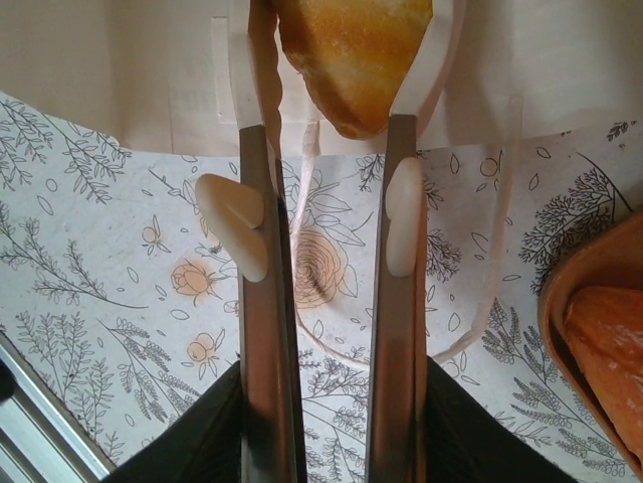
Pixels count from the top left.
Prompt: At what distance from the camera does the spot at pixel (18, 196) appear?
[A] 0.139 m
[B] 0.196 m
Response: [B]

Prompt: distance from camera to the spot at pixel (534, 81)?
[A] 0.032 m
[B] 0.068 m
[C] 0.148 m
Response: [C]

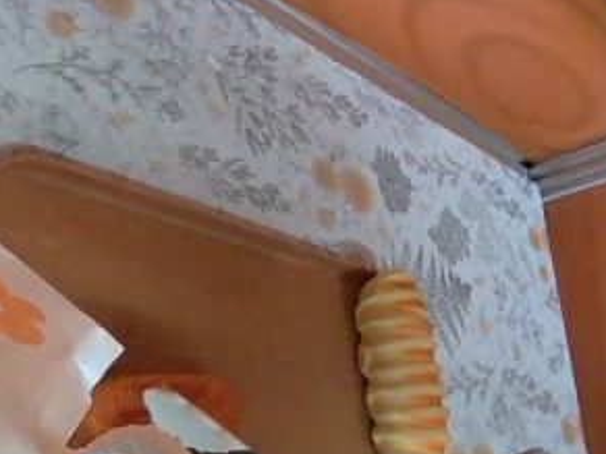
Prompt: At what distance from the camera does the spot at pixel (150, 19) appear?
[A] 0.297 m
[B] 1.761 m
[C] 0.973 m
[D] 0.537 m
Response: [D]

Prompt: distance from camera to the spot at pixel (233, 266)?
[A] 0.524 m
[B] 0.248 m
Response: [A]

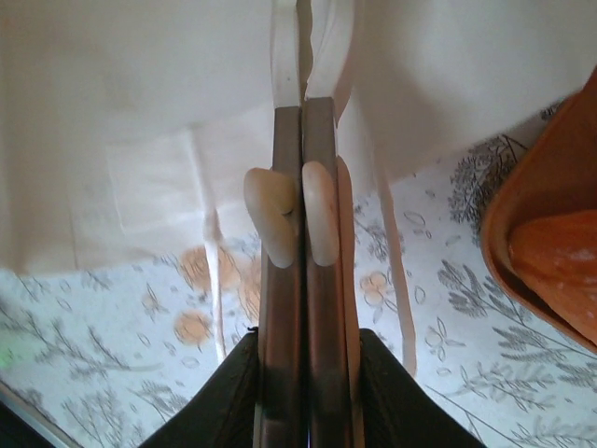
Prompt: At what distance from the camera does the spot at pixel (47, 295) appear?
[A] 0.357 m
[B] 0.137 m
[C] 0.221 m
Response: [C]

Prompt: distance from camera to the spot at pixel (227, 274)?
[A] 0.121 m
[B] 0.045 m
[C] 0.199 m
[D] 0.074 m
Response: [C]

